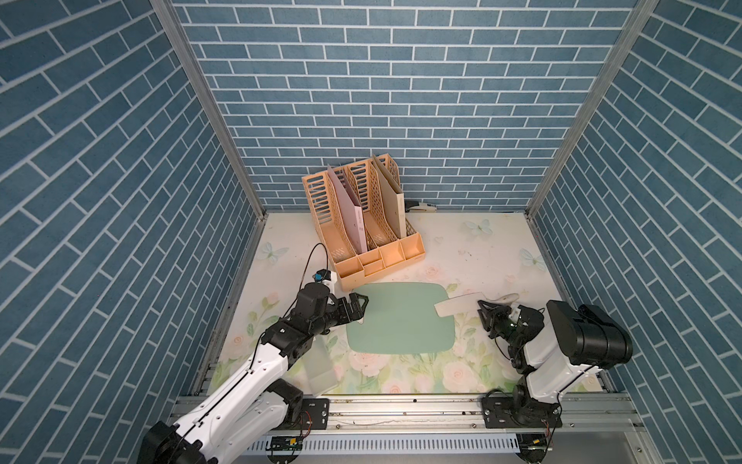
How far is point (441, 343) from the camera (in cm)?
88.3
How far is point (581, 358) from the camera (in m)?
0.492
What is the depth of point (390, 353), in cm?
85.5
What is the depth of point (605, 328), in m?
0.496
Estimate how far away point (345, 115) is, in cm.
94.0
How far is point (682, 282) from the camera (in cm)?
63.9
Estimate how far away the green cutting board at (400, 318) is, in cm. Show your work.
Real size ≈ 24.8 cm
Edge pixels: (400, 282), (400, 355)
Size in the image = 355 - 282 = 73 px
Focal length ≈ 280 px
Distance = focal length · real size / size in the image = 280 · 24.8 / 73 = 95.1 cm
